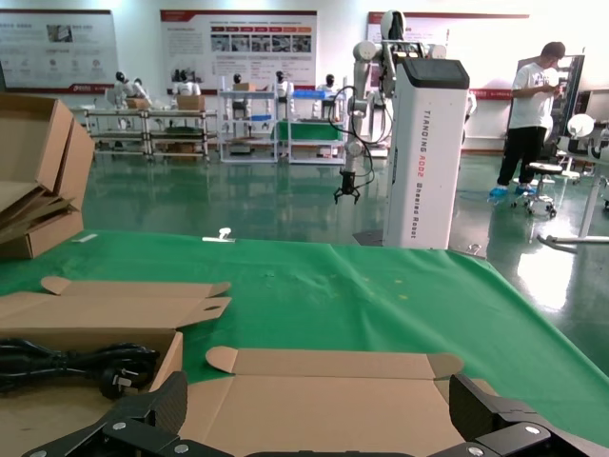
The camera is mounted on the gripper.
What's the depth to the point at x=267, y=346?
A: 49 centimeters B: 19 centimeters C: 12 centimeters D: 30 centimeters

A

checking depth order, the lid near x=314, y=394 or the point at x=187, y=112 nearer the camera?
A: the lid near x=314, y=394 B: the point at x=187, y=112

A

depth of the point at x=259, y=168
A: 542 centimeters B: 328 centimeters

A

